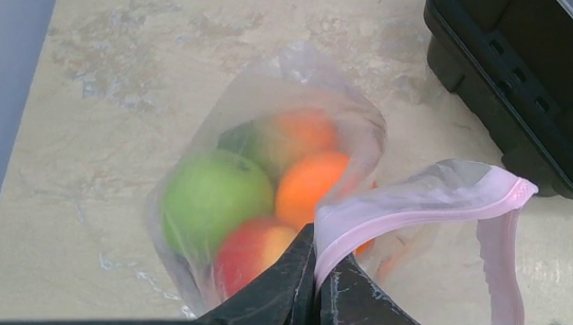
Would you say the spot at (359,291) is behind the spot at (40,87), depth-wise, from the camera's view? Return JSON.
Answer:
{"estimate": false}
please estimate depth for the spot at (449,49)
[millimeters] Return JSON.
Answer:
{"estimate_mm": 324}
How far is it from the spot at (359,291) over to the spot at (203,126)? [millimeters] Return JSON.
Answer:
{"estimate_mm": 357}
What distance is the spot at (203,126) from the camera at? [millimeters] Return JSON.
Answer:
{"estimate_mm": 429}
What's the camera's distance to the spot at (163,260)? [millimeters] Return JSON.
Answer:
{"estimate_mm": 402}
